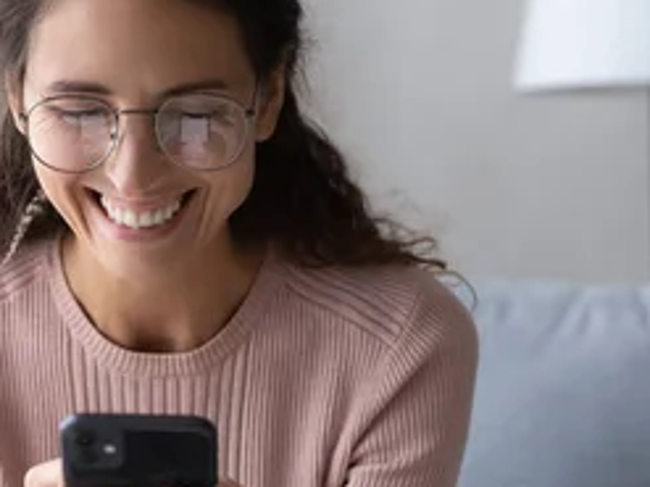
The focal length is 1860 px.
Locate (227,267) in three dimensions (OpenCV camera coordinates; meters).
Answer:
(-0.06, 0.02, 1.24)

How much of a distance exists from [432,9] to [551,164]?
0.29 meters

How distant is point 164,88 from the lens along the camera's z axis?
41.3 inches

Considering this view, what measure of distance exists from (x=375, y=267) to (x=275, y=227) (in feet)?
0.25

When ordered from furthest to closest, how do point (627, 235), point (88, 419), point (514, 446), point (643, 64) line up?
point (627, 235)
point (643, 64)
point (514, 446)
point (88, 419)

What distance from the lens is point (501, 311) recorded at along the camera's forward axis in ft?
5.68

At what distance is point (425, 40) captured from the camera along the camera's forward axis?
2.80 metres

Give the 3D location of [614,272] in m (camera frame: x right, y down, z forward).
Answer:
(0.43, 0.04, 2.80)

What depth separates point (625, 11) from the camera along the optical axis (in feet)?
7.78

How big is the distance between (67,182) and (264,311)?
0.19 m

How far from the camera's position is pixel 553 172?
280 cm

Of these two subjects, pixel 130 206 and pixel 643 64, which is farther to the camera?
pixel 643 64

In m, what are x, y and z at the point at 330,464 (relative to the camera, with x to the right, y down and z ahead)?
(0.00, 0.14, 1.19)

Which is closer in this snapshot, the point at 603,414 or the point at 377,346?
the point at 377,346

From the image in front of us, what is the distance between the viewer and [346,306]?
1215 millimetres

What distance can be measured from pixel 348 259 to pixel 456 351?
0.10 meters

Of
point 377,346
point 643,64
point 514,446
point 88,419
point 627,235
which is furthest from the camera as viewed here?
point 627,235

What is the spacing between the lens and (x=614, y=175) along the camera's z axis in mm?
2799

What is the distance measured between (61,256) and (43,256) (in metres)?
0.01

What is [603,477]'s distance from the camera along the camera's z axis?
5.47ft

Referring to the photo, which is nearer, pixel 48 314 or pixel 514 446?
pixel 48 314

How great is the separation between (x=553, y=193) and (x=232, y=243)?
62.6 inches

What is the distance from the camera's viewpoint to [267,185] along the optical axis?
128 centimetres
